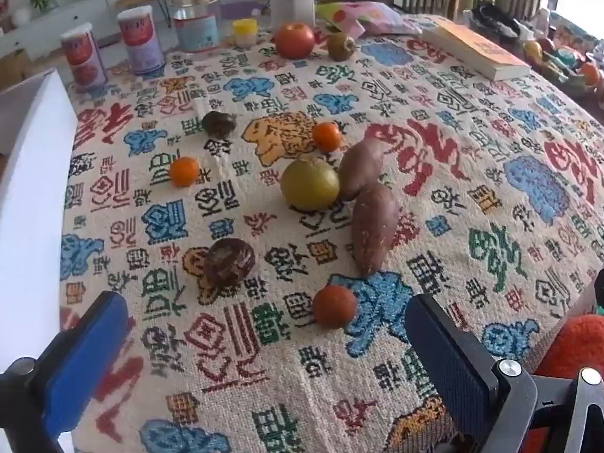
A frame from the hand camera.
the brownish fruit at [336, 304] width across (cm) = 3
measured depth of the brownish fruit at [336, 304] (cm) = 22
camera depth of the red apple (cm) = 51
